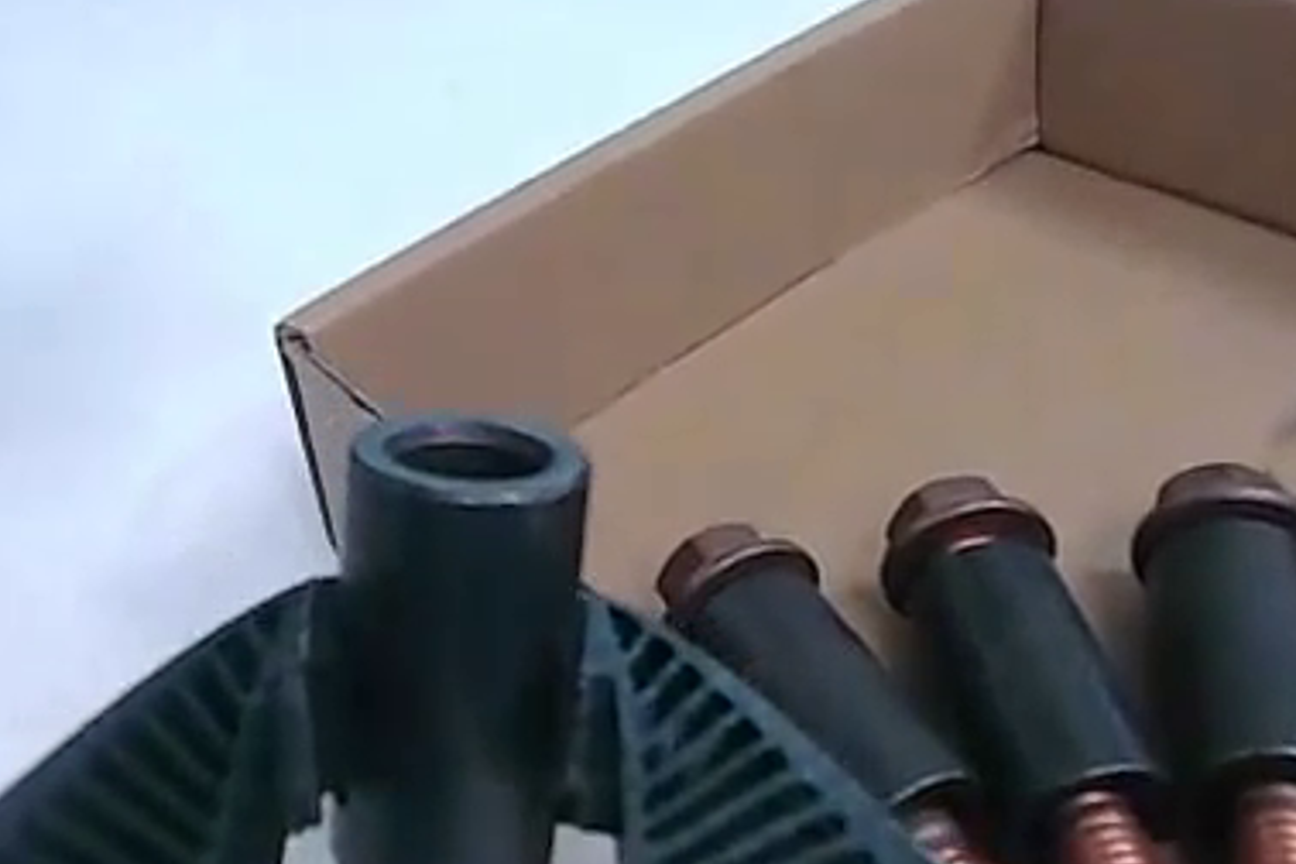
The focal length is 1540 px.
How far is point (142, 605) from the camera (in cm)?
21.5
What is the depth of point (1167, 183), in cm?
27.3
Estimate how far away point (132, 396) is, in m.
0.254
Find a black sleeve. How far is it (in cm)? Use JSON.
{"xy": [461, 653], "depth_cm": 11.8}
